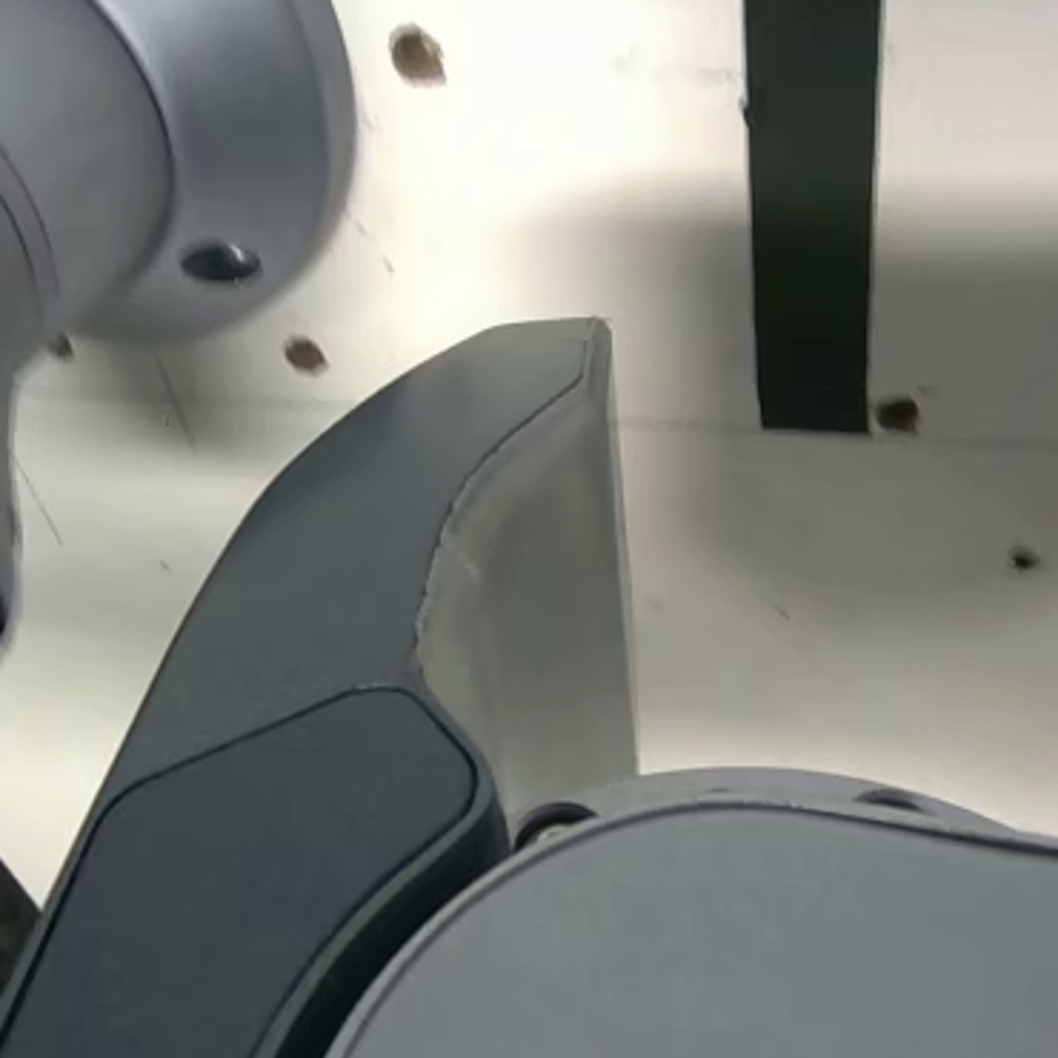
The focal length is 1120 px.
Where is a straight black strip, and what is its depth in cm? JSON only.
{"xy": [816, 64], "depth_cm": 16.6}
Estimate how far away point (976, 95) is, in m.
0.164
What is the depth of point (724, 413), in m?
0.211
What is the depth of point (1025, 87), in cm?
16.2
